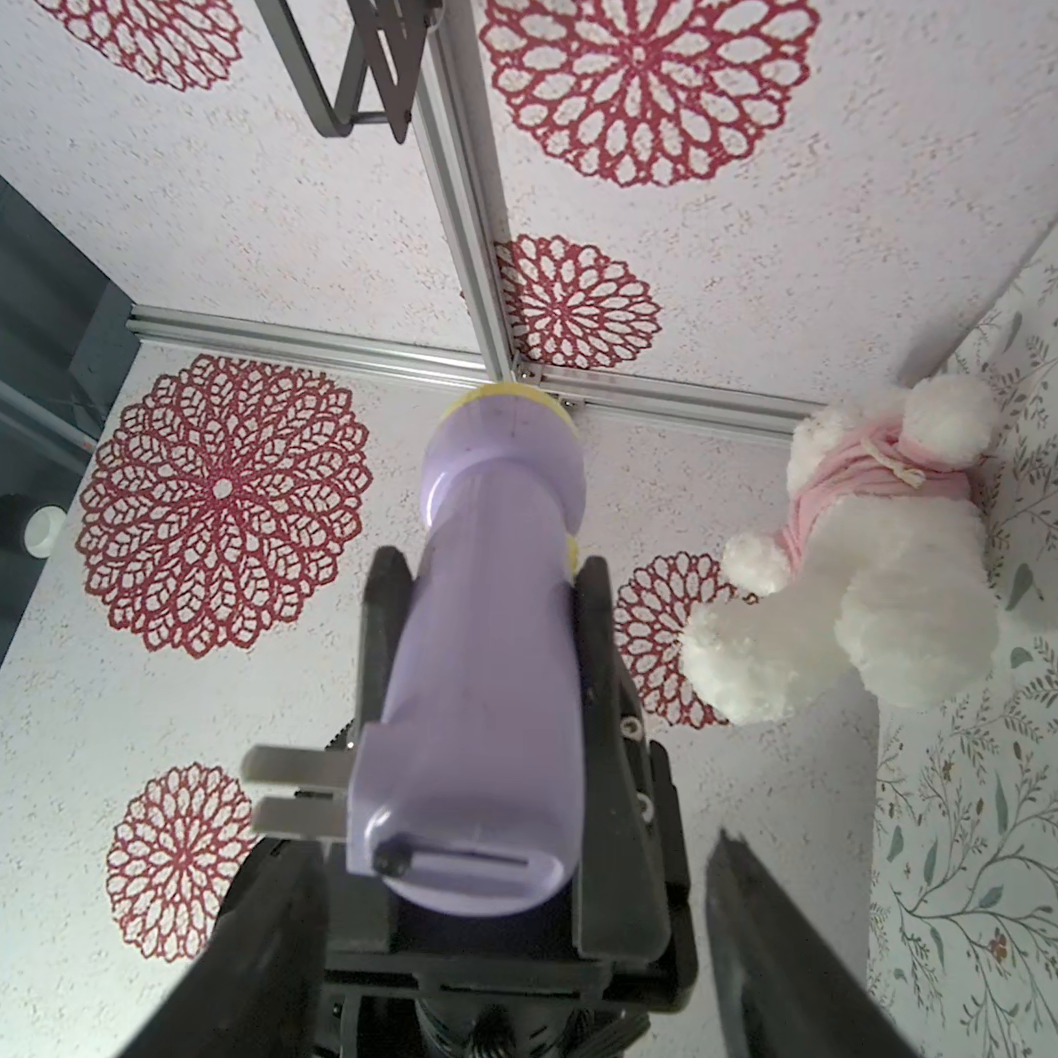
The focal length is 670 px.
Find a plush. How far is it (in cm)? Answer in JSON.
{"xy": [867, 584], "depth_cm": 36.4}
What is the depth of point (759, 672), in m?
0.409
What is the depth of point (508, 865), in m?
0.101
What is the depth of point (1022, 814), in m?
0.361
